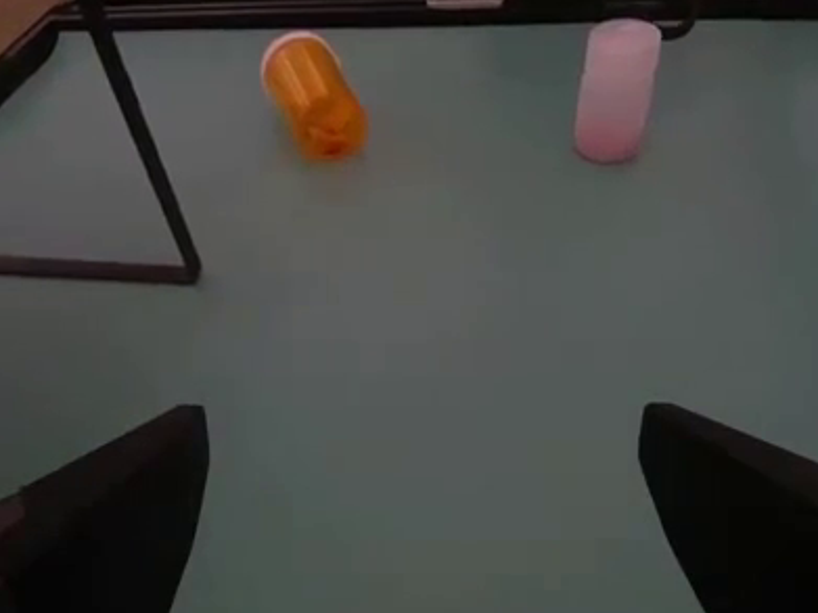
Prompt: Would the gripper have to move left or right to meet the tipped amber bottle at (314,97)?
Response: left

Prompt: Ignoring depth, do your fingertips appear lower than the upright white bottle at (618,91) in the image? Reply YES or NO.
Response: YES

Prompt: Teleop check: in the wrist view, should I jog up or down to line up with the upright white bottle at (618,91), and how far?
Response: up: 1.9 inches

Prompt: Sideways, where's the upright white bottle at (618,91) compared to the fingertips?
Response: right: 4.2 inches

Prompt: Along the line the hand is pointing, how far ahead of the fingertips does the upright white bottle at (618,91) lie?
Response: 9.2 inches

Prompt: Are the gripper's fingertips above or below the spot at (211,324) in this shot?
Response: below

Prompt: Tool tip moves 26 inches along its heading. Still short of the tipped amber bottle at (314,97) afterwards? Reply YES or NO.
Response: NO

